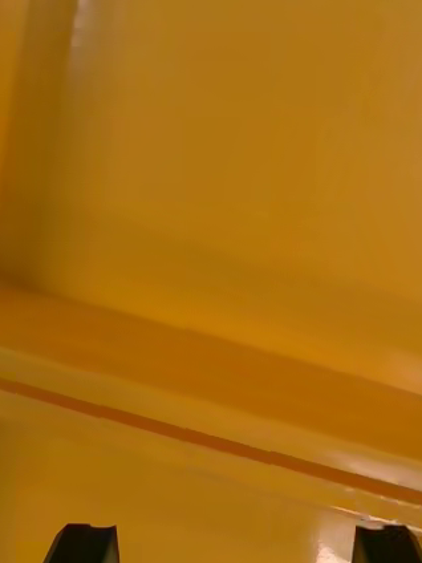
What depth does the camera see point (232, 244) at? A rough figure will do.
I'd estimate 27 centimeters.
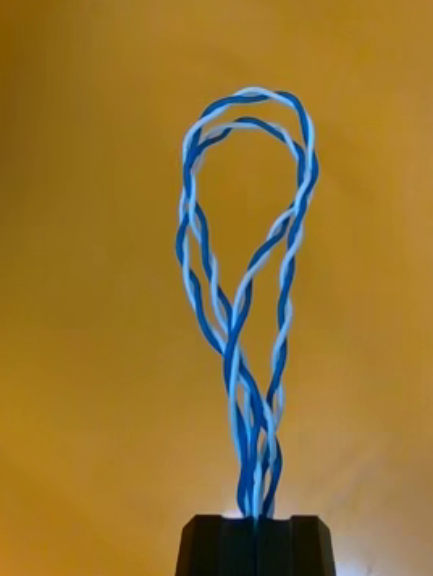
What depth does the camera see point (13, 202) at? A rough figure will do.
I'd estimate 16 centimeters.
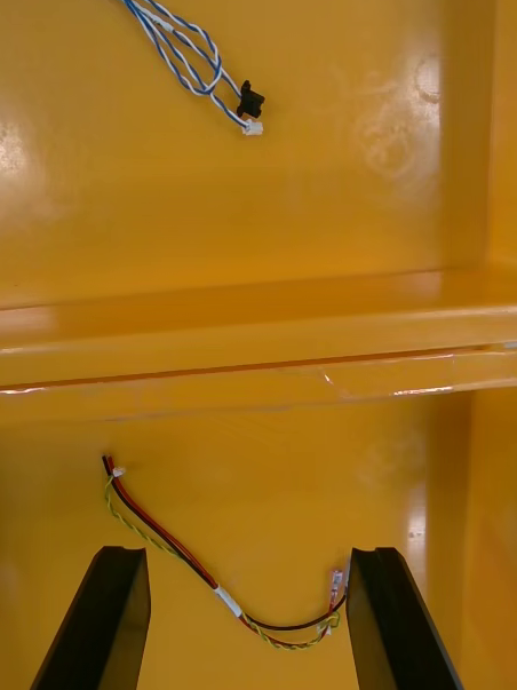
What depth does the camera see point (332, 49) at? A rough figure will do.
I'd estimate 19 centimeters.
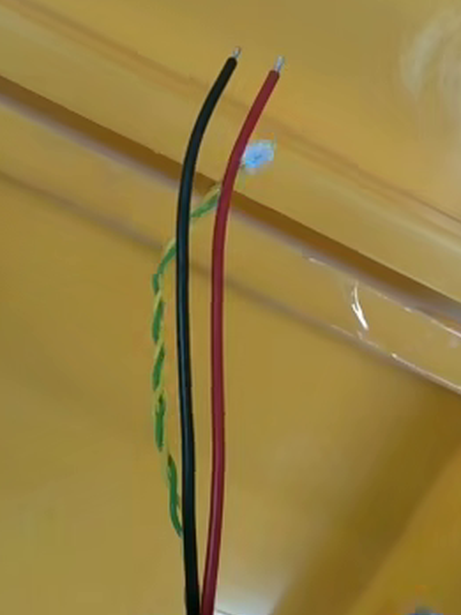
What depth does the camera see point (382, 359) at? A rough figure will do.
I'd estimate 26 centimeters.
